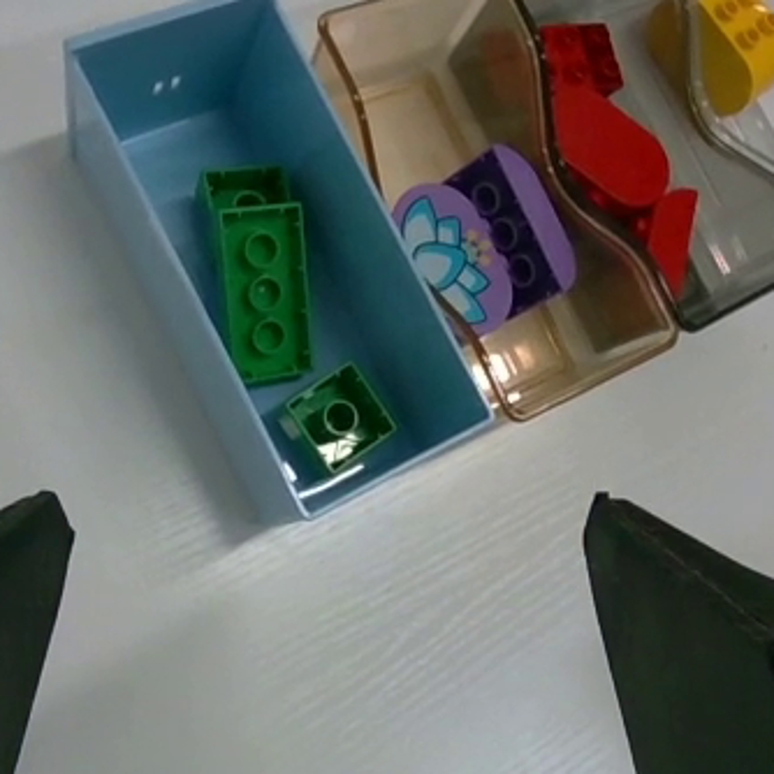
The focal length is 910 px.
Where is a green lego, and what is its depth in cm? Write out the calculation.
Position in the image: (337, 415)
Opposite edges: (304, 442), (374, 395)
Apparent span = sqrt((374 - 304)^2 + (442 - 395)^2) = 84 px
Real span ≈ 3.1 cm
Distance = focal length * real span / apparent span = 910 * 3.1 / 84 = 33.6 cm
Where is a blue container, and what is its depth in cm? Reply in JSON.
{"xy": [193, 89], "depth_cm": 34.1}
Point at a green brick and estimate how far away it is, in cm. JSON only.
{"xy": [228, 188], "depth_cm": 34.6}
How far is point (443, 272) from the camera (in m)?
0.35
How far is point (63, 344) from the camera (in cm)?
33.4
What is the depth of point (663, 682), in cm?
11.2
